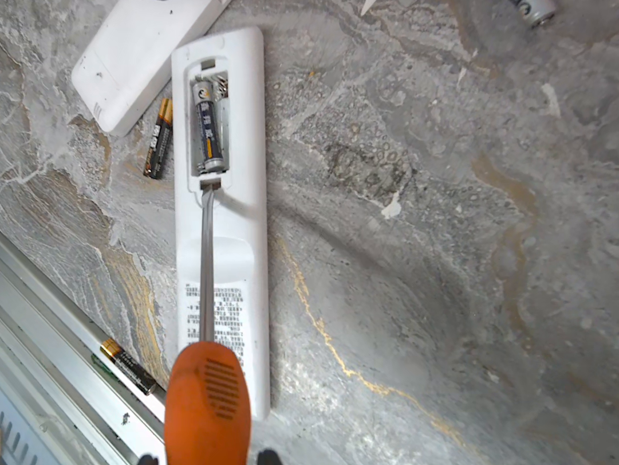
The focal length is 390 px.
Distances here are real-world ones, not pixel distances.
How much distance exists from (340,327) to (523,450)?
0.258 ft

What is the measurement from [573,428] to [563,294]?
47 mm

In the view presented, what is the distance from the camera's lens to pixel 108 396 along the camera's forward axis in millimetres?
218

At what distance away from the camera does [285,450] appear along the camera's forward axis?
0.19 metres

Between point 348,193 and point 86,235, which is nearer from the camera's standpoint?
point 348,193

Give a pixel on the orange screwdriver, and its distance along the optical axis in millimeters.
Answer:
[205, 394], 80 millimeters

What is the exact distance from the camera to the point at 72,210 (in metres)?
0.23

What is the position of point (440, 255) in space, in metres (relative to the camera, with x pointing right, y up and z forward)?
(0.052, -0.010, 0.184)

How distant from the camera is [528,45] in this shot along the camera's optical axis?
0.599 ft

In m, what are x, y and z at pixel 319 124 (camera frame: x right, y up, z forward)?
(0.002, 0.049, 0.198)

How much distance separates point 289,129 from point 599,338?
5.69 inches

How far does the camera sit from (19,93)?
245 millimetres

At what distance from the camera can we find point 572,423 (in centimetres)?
17.2

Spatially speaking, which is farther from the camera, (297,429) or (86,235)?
(86,235)

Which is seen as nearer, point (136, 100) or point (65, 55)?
point (136, 100)

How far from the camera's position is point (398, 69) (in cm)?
19.2

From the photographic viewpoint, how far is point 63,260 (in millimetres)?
230
